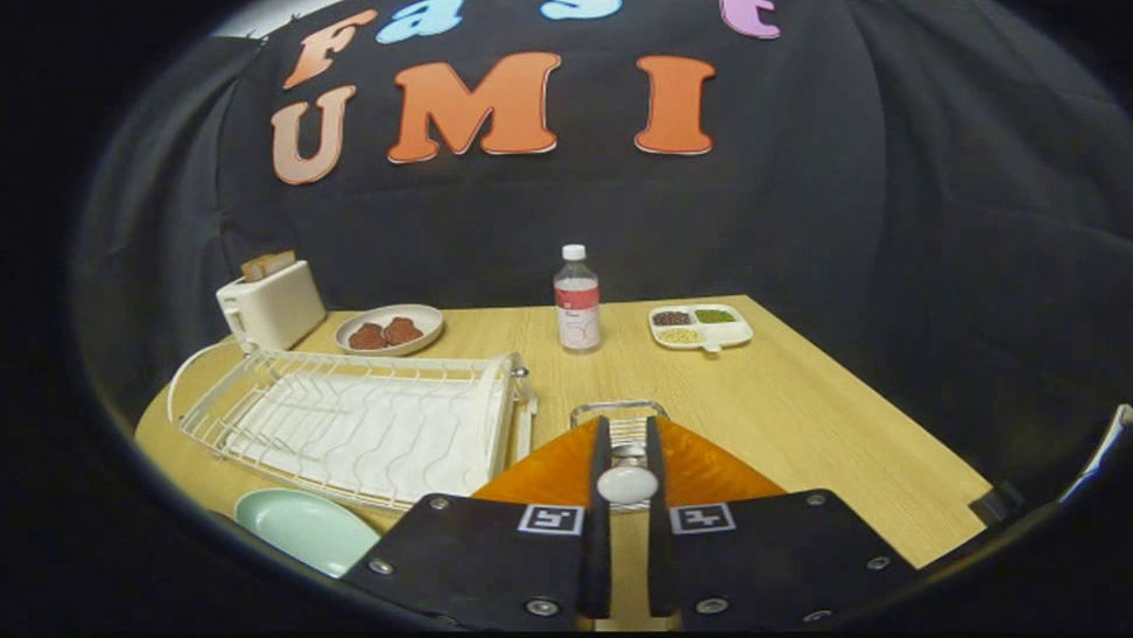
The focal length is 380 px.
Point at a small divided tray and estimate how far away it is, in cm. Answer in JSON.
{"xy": [691, 325], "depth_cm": 62.6}
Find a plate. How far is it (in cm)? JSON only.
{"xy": [422, 314], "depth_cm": 65.2}
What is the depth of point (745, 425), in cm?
38.4
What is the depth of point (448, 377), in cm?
46.9
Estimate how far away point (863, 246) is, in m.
0.767
